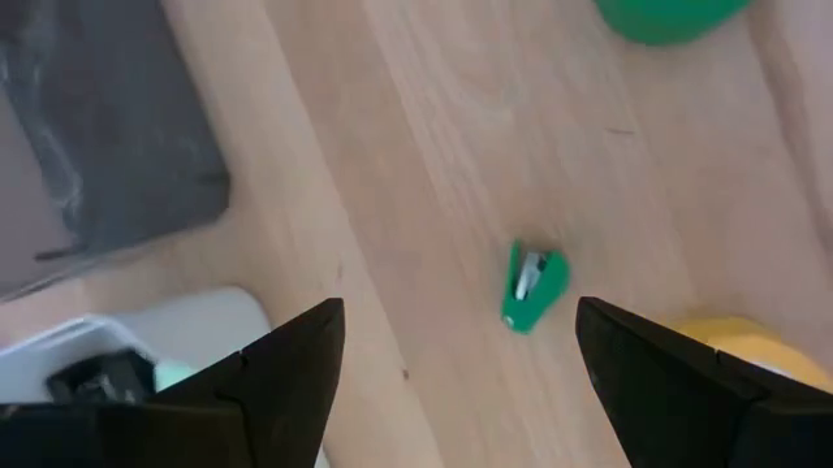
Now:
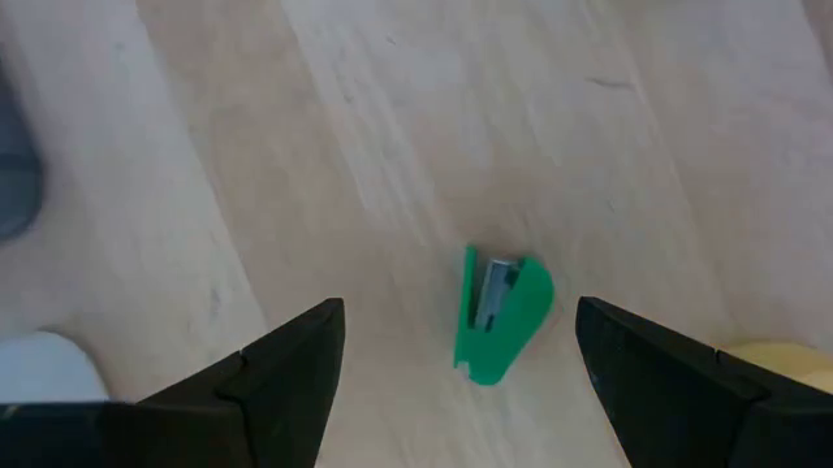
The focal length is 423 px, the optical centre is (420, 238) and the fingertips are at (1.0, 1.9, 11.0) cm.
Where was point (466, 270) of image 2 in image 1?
[511, 258]
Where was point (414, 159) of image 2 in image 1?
[478, 178]
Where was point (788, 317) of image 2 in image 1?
[743, 299]
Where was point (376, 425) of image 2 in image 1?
[445, 358]
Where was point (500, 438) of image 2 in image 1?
[532, 373]
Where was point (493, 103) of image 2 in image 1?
[536, 143]
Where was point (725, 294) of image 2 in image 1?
[696, 282]
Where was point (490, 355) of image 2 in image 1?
[525, 315]
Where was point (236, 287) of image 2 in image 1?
[354, 262]
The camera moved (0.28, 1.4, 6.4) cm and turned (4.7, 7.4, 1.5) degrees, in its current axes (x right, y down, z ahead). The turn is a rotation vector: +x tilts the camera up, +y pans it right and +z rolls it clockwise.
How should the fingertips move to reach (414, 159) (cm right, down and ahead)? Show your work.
Same point in image 1: (478, 178)
Lens distortion: small
With the camera's turn undone = (478, 178) rotated by (-4.7, -7.4, -1.5) degrees = (422, 213)
Parallax in y = 213 − 159 = 54 px
Pixels from centre = 213 − 238 = -25 px
Depth = (focal length × move down − pixels from centre × move ahead) ÷ parallax = (423 × 1.4 − (-25) × 6.4) ÷ 54 = (592.2 − (-160)) ÷ 54 = 752.2 ÷ 54 = 13.9 cm
Right of the camera = (x − centre x) × depth ÷ focal length = (414 − 420) × 13.9 ÷ 423 = -0.2 cm
Down from the camera = (y − centre y) × depth ÷ focal length = (159 − 238) × 13.9 ÷ 423 = -2.6 cm
Offset = (right, down, depth) − fingertips = (-0.2, -2.6, 13.9) − (1.0, 1.9, 11.0) = (-1.2, -4.5, 2.9) cm
Would closing now pinch that exact spot? no
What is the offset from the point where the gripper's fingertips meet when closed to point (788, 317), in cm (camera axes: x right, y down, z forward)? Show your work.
Same point in image 1: (743, 299)
Lens distortion: small
With the camera's turn undone = (743, 299) rotated by (-4.7, -7.4, -1.5) degrees = (669, 321)
Parallax in x = 669 − 788 = -119 px
Pixels from centre = 669 − 420 = 249 px
Depth = (focal length × move right − pixels from centre × move ahead) ÷ parallax = (423 × 0.28 − 249 × 6.4) ÷ (-119) = (118.44 − 1593.6) ÷ (-119) = -1475.16 ÷ (-119) = 12.4 cm
Right of the camera ≈ 11.0 cm
Down from the camera ≈ 2.4 cm
Offset = (right, down, depth) − fingertips = (11.0, 2.4, 12.4) − (1.0, 1.9, 11.0) = (10.0, 0.5, 1.4) cm
Would closing now pinch that exact spot? no
